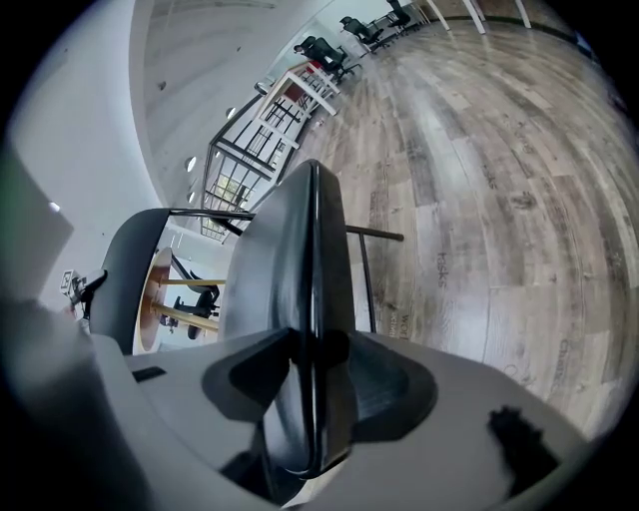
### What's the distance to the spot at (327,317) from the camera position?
Approx. 9.9 cm

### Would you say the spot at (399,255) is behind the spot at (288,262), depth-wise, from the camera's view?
Yes

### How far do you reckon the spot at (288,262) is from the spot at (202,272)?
Approx. 601.2 cm

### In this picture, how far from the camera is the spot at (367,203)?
Approx. 62.6 cm

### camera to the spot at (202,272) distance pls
Approx. 441.2 cm

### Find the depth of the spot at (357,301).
Approx. 52.1 cm

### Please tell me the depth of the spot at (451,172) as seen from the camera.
Approx. 38.2 cm

